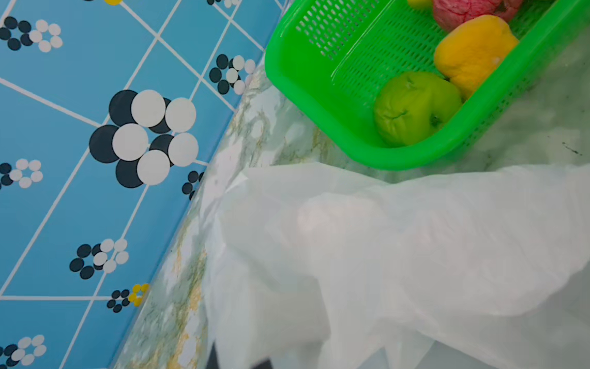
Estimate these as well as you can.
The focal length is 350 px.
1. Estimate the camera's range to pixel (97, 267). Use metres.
0.522 metres.
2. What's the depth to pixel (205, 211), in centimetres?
53.7 centimetres.
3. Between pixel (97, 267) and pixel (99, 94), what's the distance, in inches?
10.0 inches.
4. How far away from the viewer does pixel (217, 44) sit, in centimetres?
55.4 centimetres.
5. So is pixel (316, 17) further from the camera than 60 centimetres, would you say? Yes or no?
No.
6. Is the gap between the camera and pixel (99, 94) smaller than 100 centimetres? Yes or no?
Yes.
